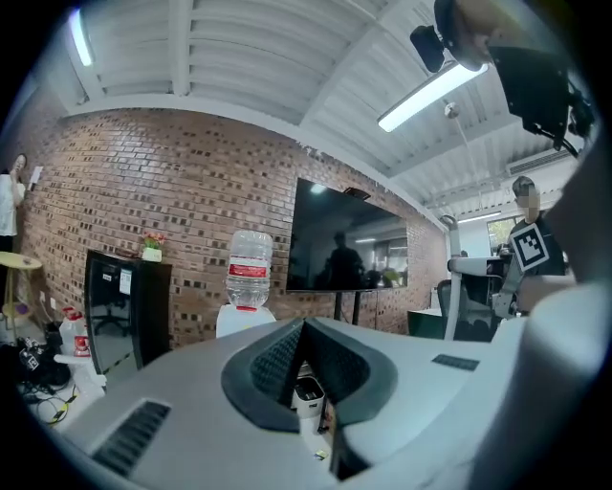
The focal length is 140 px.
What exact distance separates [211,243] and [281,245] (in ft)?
1.805

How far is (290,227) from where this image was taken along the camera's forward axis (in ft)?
4.161

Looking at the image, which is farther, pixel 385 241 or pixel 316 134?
pixel 316 134

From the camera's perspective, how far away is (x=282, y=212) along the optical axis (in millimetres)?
1251

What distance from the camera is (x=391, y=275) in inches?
47.65

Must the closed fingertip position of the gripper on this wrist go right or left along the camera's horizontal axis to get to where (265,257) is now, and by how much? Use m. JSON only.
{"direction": "left", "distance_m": 0.245}

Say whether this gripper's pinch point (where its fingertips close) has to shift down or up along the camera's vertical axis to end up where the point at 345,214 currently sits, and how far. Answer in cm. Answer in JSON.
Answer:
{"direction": "up", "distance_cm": 25.4}

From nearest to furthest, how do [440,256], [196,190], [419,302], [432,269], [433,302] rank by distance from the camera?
1. [196,190]
2. [419,302]
3. [433,302]
4. [432,269]
5. [440,256]

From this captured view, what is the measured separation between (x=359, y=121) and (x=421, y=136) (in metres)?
0.991

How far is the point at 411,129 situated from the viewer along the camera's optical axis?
4.758 ft

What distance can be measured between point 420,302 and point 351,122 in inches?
133.32

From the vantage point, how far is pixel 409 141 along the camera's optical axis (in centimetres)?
165.1

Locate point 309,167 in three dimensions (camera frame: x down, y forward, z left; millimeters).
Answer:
(-814, 1465, -20)

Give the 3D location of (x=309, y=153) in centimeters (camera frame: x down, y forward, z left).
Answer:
(-100.5, 149.4, -2.1)

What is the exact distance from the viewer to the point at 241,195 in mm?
1101

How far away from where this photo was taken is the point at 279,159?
130.8 cm

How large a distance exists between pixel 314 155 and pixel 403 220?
124.2 centimetres

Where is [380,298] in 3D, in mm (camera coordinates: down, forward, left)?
(745, 1726, -960)

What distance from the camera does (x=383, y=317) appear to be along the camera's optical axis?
173.7 cm

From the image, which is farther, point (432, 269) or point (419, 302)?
point (432, 269)

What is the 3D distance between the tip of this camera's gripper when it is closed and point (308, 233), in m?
0.785

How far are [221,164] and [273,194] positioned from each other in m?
0.536

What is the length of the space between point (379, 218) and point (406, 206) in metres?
1.907

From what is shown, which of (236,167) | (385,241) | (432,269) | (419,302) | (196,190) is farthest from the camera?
(432,269)

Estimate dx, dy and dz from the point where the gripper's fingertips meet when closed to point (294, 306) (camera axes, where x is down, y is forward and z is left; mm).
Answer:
(507, 1073, 124)

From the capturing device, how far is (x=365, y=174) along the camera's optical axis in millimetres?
1944
